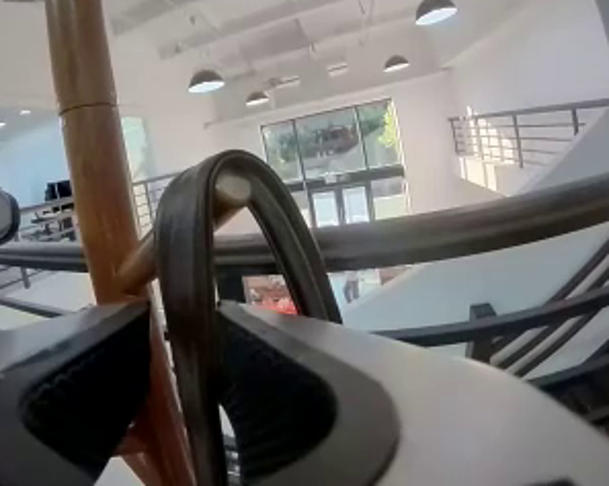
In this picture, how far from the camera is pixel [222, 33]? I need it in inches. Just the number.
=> 167.6
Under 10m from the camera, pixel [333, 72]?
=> yep
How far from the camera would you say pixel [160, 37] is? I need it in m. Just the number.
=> 3.963
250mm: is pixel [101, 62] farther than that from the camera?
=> nope
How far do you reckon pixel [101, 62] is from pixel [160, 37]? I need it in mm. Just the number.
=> 5477
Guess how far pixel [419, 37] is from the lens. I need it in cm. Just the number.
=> 536.5
